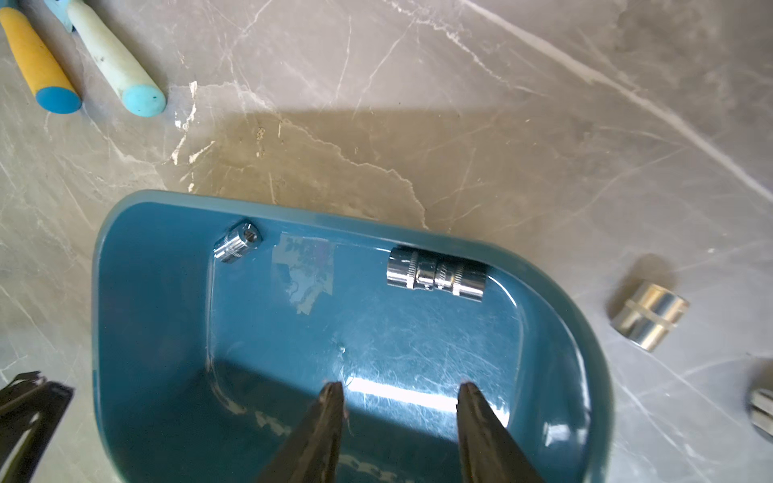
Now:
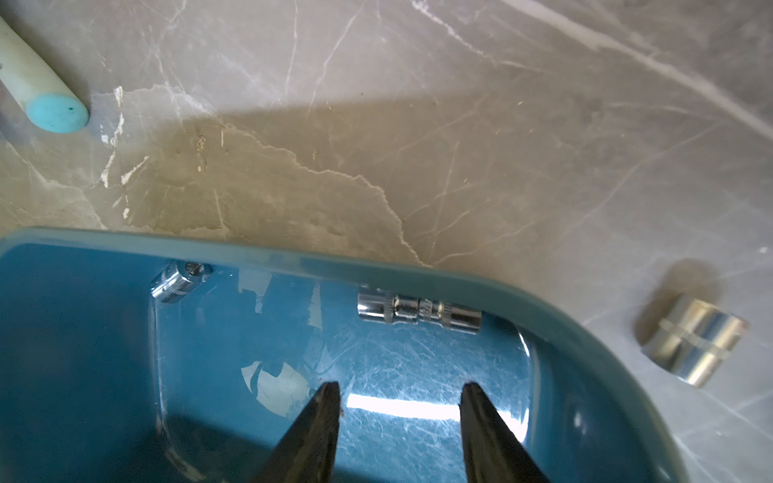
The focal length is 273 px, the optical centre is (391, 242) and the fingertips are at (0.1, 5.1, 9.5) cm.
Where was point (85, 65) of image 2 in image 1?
[166, 61]
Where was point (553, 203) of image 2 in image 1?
[548, 202]
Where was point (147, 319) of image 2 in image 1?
[207, 274]
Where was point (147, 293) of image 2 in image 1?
[210, 252]
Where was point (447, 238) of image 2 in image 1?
[461, 225]
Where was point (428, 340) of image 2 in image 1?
[439, 307]
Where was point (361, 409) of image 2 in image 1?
[379, 360]
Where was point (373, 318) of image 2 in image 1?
[397, 283]
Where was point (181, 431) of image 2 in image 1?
[225, 372]
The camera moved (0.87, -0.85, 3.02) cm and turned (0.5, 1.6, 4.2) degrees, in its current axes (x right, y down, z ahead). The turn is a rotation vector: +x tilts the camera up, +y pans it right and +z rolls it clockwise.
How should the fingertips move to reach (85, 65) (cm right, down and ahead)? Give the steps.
In image 1: (166, 61)
Lens distortion: small
Without the rotation = (166, 61) rotated by (-0.5, -1.6, -4.2) degrees = (141, 78)
Parallax in x = 141 - 85 = 56 px
Pixels from centre = 141 - 391 = -250 px
Depth = (focal length * move right - pixels from centre * move ahead) / parallax = (273 * 0.87 - (-250) * 3.02) / 56 = (237.51 - (-755)) / 56 = 992.51 / 56 = 17.7 cm
Right of the camera: about -20.0 cm
Down from the camera: about -10.7 cm
From the fingertips = (right, down, depth) - fingertips = (-20.0, -10.7, 17.7) - (0.1, 5.1, 9.5) = (-20.1, -15.8, 8.2) cm
Is that point where the fingertips would close? no
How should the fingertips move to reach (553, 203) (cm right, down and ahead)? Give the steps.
In image 1: (548, 202)
Lens distortion: small
Without the rotation = (548, 202) rotated by (-0.5, -1.6, -4.2) degrees = (535, 194)
Parallax in x = 535 - 553 = -18 px
Pixels from centre = 535 - 391 = 144 px
Depth = (focal length * move right - pixels from centre * move ahead) / parallax = (273 * 0.87 - 144 * 3.02) / (-18) = (237.51 - 434.88) / (-18) = -197.37 / (-18) = 11.0 cm
Right of the camera = (x - centre x) * depth / focal length = (553 - 391) * 11.0 / 273 = 6.5 cm
Down from the camera = (y - centre y) * depth / focal length = (203 - 242) * 11.0 / 273 = -1.6 cm
From the fingertips = (right, down, depth) - fingertips = (6.5, -1.6, 11.0) - (0.1, 5.1, 9.5) = (6.4, -6.7, 1.5) cm
Is that point where the fingertips would close? no
